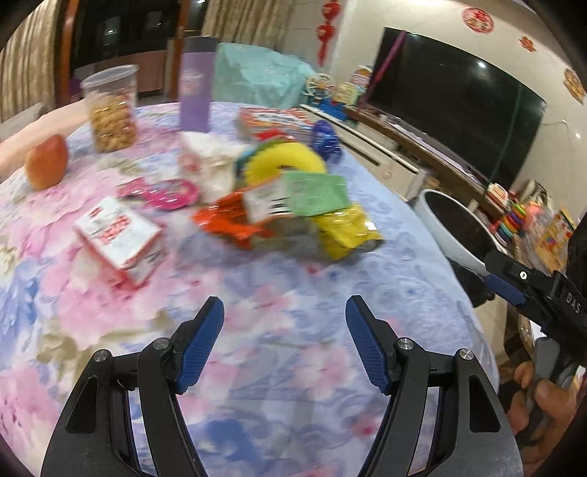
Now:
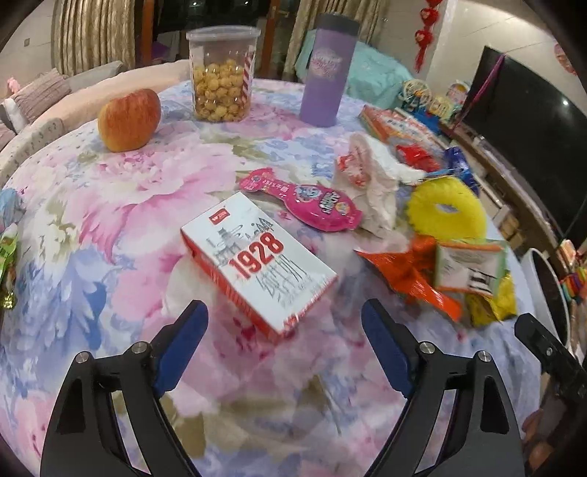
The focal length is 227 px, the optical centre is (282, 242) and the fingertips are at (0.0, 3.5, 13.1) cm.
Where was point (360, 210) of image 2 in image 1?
[199, 189]
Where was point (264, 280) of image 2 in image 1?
[116, 243]
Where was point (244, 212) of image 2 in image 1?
[111, 207]
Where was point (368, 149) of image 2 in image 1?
[185, 141]
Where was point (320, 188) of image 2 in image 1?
[171, 181]
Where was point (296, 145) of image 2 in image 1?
[169, 155]
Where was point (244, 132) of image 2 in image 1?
[130, 155]
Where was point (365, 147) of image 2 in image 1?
[183, 140]
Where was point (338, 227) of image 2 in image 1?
[181, 204]
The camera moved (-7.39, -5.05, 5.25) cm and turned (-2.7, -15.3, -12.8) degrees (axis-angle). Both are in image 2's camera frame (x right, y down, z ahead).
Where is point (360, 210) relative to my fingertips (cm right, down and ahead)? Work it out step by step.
In image 1: (199, 189)
Lens distortion: too large to triangulate
Depth ~ 17.4 cm
Right of the camera ~ 6.2 cm
Down from the camera ~ -2.6 cm
Offset = (right, down, depth) - fingertips = (6.2, -2.6, 17.4) - (0.0, 3.5, 13.1) = (6.2, -6.1, 4.3) cm
Between the fingers? no
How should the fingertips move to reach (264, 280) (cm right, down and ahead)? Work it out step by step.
In image 1: (116, 243)
Lens distortion: too large to triangulate
Depth ~ 11.5 cm
Right of the camera = (x - centre x) * depth / focal length = (264 - 282) * 11.5 / 227 = -0.9 cm
Down from the camera = (y - centre y) * depth / focal length = (280 - 242) * 11.5 / 227 = 1.9 cm
Offset = (right, down, depth) - fingertips = (-0.9, 1.9, 11.5) - (0.0, 3.5, 13.1) = (-0.9, -1.6, -1.6) cm
Between the fingers? no
